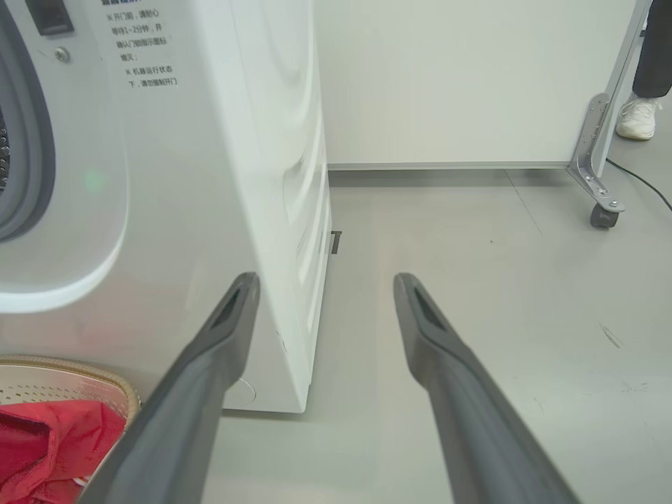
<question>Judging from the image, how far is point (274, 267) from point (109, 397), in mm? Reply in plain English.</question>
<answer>Looks like 272 millimeters.</answer>
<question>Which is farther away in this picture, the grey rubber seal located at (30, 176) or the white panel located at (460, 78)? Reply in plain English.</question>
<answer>The white panel is farther.</answer>
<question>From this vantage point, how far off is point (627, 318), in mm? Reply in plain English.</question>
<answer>That's 569 millimeters.</answer>
